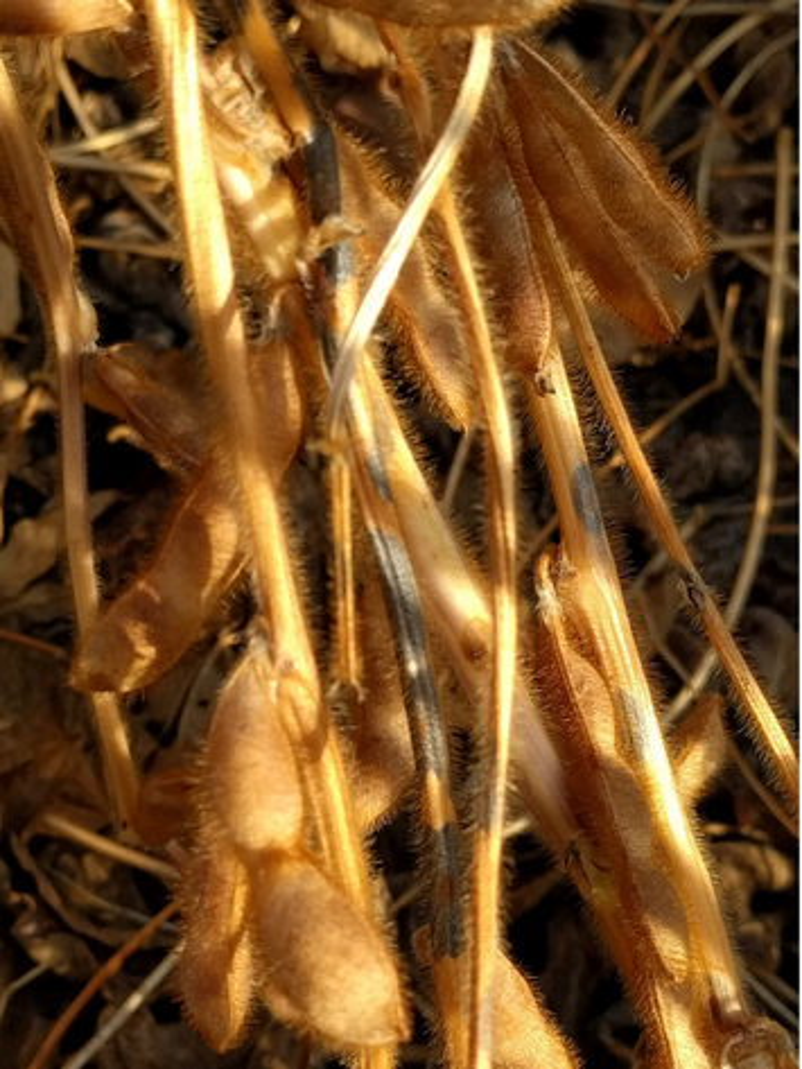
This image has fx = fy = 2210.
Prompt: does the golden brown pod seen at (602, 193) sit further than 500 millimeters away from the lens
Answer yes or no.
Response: No.

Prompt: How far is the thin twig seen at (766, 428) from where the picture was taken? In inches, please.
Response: 14.9 inches.

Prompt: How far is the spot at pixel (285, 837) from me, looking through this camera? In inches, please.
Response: 9.0 inches.

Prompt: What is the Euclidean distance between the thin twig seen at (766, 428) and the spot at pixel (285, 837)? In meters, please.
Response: 0.176 meters.

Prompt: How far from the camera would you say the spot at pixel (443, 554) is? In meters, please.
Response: 0.271 meters.

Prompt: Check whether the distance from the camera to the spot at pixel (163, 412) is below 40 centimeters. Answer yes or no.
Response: Yes.

